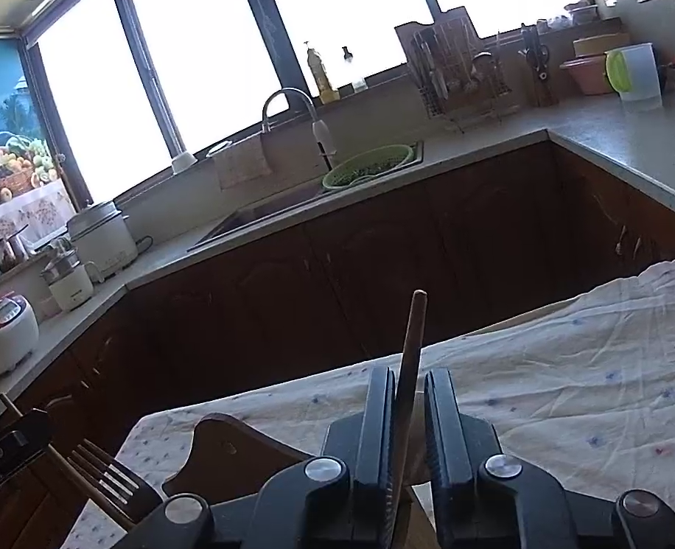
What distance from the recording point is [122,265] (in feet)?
5.857

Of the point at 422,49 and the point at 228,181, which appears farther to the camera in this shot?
the point at 228,181

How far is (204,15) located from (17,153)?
1146 millimetres

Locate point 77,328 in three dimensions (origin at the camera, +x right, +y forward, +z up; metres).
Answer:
(-0.803, 1.221, -0.165)

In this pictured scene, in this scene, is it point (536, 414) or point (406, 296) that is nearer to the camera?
point (536, 414)

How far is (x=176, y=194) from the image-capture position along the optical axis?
193.7 centimetres

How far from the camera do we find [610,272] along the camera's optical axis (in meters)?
0.850

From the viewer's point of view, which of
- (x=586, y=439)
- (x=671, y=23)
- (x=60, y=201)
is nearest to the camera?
(x=586, y=439)

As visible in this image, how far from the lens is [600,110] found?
3.253 feet

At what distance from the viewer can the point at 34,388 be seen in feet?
3.310

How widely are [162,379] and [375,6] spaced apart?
5.456ft

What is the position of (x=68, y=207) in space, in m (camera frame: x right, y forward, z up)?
(-1.455, 2.114, 0.342)

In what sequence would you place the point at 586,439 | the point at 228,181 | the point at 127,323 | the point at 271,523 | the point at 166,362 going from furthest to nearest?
1. the point at 228,181
2. the point at 166,362
3. the point at 127,323
4. the point at 586,439
5. the point at 271,523

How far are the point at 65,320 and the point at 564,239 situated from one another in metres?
1.621

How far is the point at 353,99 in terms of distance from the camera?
5.331 ft

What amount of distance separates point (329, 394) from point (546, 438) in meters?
0.244

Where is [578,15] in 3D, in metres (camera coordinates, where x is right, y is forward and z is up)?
(0.887, 1.343, 0.994)

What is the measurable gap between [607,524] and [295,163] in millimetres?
1766

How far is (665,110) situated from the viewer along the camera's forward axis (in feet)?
2.608

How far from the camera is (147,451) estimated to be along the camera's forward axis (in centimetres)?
53.0

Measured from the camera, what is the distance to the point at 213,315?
146.0 cm

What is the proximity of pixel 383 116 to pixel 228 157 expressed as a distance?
0.658m

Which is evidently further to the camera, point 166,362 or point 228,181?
point 228,181
